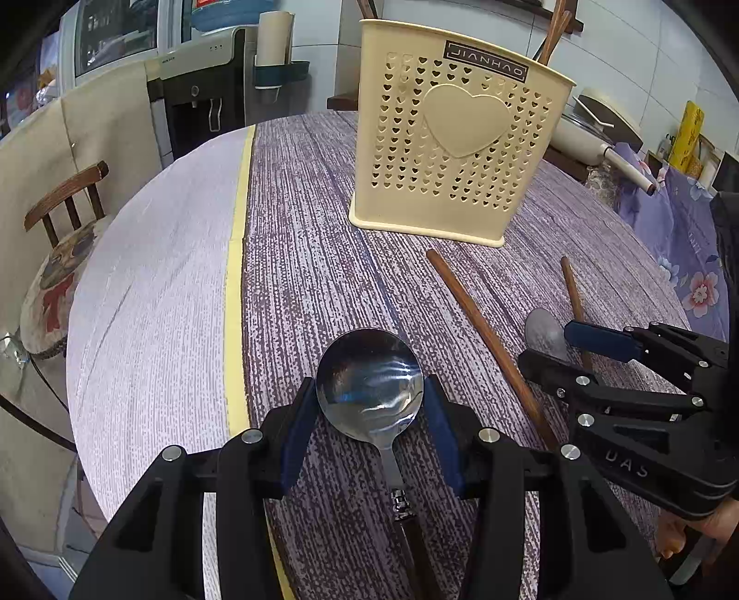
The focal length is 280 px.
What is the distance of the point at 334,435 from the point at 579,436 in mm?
98

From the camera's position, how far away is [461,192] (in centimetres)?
18.2

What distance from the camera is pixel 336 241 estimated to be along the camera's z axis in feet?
0.644

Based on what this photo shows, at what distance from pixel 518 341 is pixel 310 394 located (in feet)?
0.414

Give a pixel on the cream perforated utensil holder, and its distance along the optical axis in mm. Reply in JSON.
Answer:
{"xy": [455, 153], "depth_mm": 157}

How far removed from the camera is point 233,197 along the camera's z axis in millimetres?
227

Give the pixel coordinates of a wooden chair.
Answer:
(68,190)

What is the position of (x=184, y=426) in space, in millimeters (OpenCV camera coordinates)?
(-88, 55, 105)

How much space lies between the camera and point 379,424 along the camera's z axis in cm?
10.6

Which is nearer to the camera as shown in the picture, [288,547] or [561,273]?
[288,547]

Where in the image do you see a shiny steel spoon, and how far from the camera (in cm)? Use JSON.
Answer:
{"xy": [370, 376], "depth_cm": 11.0}

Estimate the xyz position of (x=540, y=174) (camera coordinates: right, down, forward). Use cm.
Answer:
(29.5, -23.6, 38.6)

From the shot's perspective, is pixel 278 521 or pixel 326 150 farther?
pixel 326 150

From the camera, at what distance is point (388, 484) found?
99mm

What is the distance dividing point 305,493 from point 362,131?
19.7 cm

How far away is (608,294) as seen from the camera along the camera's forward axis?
0.663 feet

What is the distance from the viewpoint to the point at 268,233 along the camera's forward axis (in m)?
0.197

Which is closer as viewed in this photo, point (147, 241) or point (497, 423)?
point (497, 423)

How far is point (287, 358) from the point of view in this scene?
0.136 m

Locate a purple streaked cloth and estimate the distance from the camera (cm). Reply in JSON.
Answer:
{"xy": [314, 259], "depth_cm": 18.3}

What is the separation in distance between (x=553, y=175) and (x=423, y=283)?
0.443 meters
